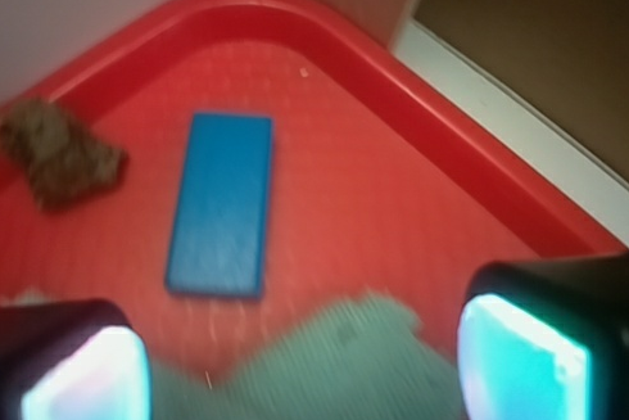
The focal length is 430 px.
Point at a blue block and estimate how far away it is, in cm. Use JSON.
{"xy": [217, 245], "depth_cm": 13.8}
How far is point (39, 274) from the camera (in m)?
0.136
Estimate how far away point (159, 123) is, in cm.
16.3
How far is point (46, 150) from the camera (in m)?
0.138
